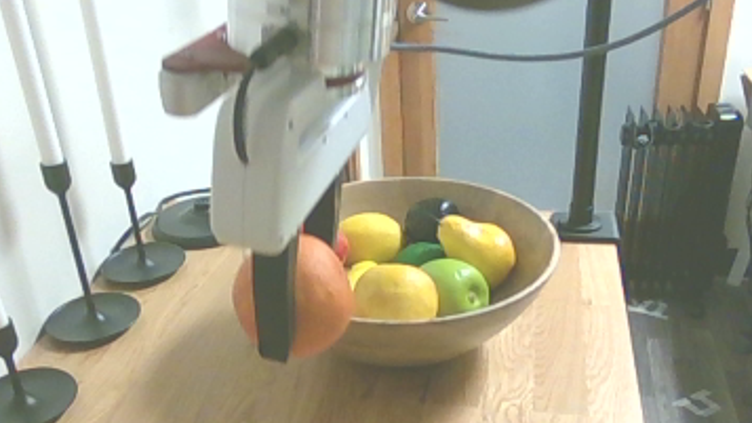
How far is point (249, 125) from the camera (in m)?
0.366
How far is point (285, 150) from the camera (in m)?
0.377
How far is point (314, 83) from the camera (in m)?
0.404
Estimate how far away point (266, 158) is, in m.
0.375
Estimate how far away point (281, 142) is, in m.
0.372
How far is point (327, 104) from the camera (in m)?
0.443
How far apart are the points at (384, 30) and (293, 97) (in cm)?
7.6
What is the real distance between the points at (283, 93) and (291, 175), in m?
0.040
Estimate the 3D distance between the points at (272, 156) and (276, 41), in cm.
5.7
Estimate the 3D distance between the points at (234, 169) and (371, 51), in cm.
9.9
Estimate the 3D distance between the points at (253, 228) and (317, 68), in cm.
8.9
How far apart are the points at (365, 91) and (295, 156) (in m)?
0.141
